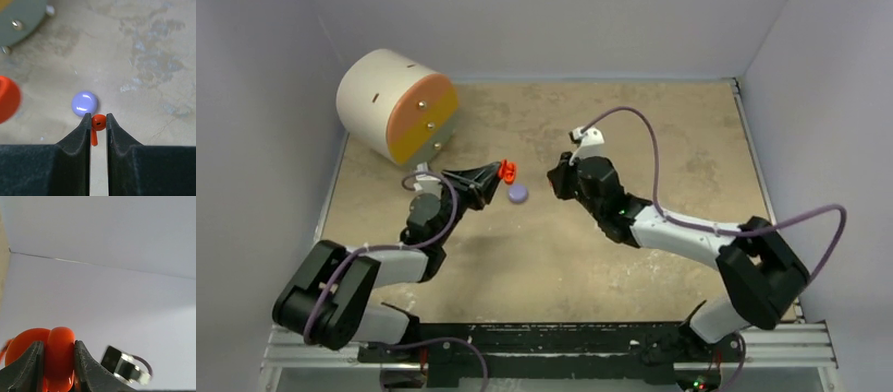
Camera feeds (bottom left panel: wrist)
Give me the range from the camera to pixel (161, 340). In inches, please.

Somewhere near 37.2 in.

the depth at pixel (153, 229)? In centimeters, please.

Estimated at 73.8 cm.

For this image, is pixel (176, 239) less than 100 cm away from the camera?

Yep

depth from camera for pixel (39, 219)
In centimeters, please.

Pixel (39, 219) sits about 69.4 cm away.

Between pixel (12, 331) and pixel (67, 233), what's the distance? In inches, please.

I'd say 16.1 in.

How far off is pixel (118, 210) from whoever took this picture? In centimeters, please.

The depth is 65.9 cm.

